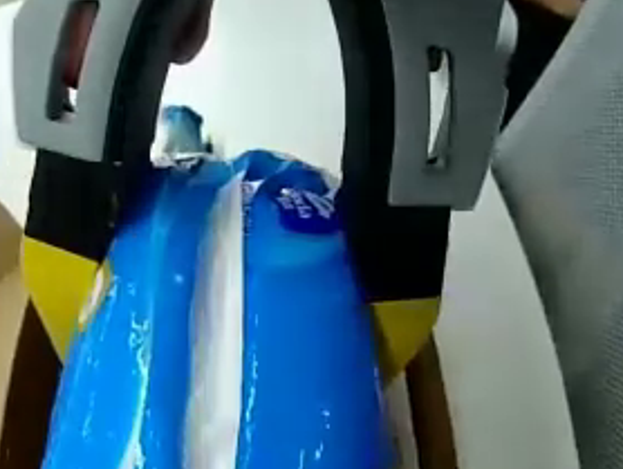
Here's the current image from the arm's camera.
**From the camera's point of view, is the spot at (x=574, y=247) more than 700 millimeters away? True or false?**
False.

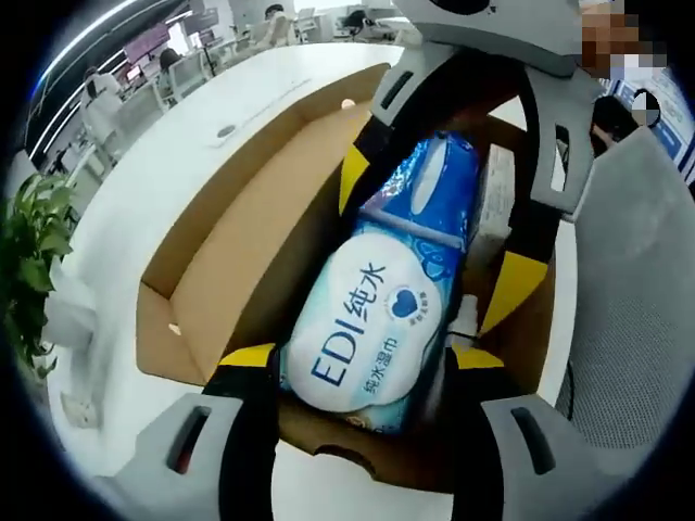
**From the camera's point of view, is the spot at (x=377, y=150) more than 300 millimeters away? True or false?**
False.

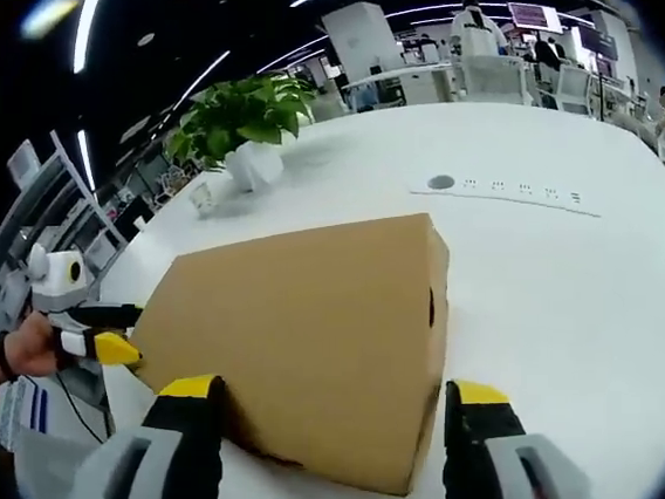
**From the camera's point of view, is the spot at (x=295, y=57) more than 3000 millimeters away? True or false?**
True.

